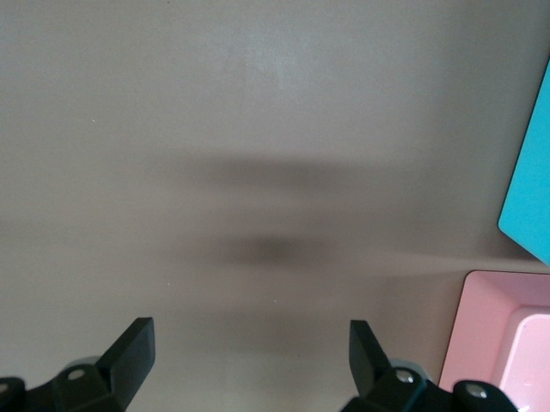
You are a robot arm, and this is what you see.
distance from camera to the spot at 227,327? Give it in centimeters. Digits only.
40.4
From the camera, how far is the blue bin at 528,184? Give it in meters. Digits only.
0.322
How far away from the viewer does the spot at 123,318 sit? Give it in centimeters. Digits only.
40.0
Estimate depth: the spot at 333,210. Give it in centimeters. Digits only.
36.2
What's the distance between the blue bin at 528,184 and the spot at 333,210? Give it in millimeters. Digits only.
191
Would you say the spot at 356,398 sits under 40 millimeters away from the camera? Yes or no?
No.
